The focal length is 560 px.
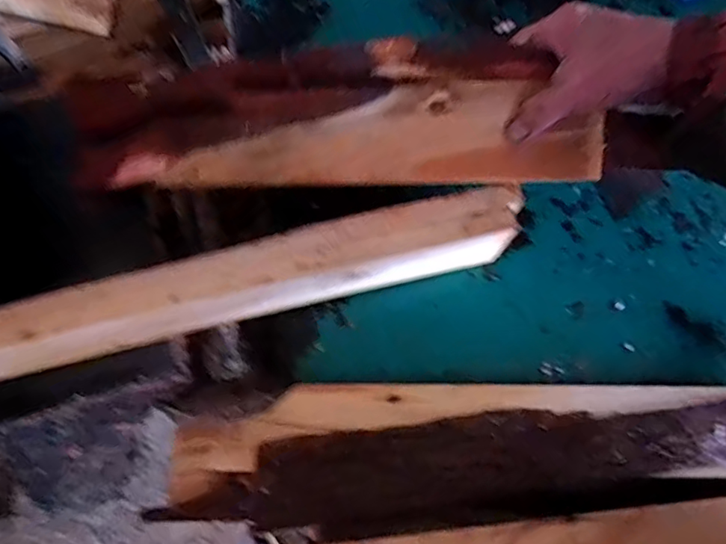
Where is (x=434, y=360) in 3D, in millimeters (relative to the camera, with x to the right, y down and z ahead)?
(61, 75, 474)

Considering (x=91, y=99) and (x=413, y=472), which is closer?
(x=413, y=472)

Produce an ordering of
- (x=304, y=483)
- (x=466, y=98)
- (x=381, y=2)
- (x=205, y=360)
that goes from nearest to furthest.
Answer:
1. (x=304, y=483)
2. (x=466, y=98)
3. (x=205, y=360)
4. (x=381, y=2)

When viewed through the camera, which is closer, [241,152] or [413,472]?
[413,472]

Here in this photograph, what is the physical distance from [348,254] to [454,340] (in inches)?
5.11

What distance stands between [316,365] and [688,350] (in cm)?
30.6

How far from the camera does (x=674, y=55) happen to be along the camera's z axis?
0.35 meters

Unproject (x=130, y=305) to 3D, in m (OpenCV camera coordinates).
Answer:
(-0.161, 0.023, 0.389)

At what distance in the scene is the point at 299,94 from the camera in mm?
438

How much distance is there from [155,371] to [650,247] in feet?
1.43

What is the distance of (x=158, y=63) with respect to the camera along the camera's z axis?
3.118ft

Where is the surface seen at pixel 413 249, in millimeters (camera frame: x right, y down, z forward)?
(38, -17, 422)

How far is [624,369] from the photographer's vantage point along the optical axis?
1.508ft

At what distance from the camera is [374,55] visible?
43.5cm

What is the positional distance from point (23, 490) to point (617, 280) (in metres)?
0.53

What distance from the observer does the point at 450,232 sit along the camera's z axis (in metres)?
0.42

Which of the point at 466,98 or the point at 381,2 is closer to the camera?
the point at 466,98

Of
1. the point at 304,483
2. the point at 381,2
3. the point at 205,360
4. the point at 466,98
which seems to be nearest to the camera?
the point at 304,483

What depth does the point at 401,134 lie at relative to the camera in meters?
0.43

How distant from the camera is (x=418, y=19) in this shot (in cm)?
57.9

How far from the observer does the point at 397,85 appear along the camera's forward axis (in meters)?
0.43

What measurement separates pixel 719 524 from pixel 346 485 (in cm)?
24.3

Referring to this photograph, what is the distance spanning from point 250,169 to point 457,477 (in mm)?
281
